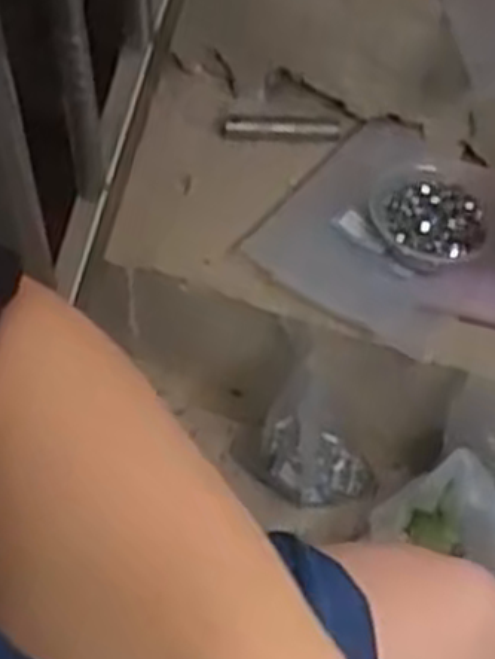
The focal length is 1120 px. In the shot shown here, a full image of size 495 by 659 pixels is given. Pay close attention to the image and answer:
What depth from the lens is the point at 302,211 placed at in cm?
115.9

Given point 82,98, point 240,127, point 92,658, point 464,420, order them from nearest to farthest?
point 92,658, point 82,98, point 464,420, point 240,127

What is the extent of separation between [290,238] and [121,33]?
255 millimetres

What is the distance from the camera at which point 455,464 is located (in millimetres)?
1023

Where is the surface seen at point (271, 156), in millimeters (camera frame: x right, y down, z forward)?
(27, -186, 1246)

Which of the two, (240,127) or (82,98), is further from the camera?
(240,127)

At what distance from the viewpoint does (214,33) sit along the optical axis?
123.2cm

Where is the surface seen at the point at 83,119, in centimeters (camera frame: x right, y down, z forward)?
(-13.6, -17.3, 97.1)

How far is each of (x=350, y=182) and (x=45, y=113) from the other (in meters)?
0.344

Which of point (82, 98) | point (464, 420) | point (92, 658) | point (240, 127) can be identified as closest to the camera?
point (92, 658)

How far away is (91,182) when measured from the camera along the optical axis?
1047mm

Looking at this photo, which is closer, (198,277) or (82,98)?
(82,98)

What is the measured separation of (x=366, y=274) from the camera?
3.603 feet

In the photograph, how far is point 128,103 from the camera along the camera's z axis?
3.459 feet

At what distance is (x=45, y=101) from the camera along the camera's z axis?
3.106 ft

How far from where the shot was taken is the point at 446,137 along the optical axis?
1.180 m

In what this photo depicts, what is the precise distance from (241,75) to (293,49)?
0.277 feet

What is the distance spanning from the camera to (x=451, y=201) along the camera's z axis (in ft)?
3.602

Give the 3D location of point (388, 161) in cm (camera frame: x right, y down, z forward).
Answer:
(14.4, -16.9, 115.4)

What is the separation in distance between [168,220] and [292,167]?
0.148m

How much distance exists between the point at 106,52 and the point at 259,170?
0.272 metres

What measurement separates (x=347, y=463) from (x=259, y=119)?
39.1cm

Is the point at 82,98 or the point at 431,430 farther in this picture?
the point at 431,430
